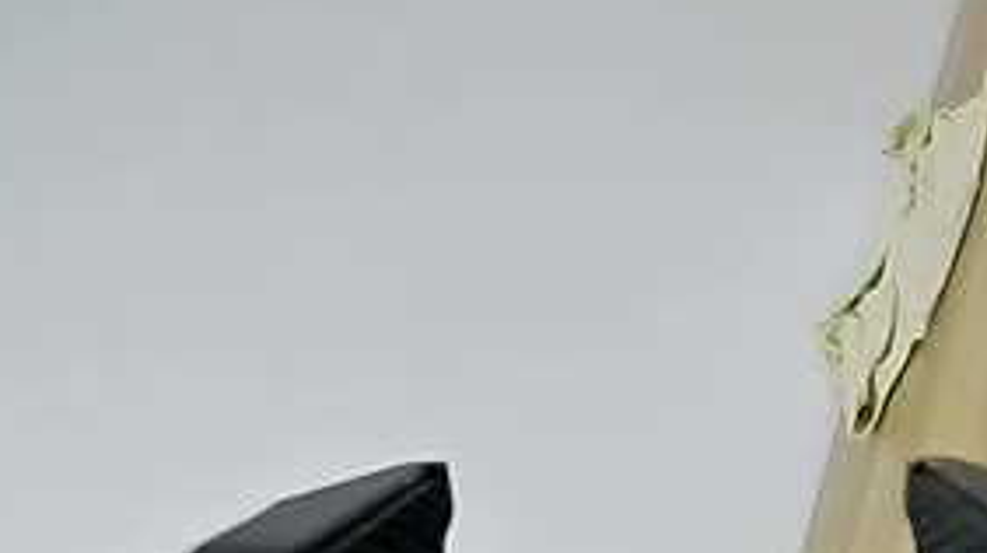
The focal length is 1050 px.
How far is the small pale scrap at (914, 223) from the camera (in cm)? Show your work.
Real size: about 21.3 cm
Endpoints: (844, 420), (956, 107)
Apparent size = sqrt((956 - 844)^2 + (420 - 107)^2) = 332 px
Distance from the camera = focal length * real size / apparent size = 1050 * 21.3 / 332 = 67.4 cm
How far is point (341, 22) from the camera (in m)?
0.746
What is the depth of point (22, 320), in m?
0.678
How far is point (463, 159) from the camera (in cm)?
73.1
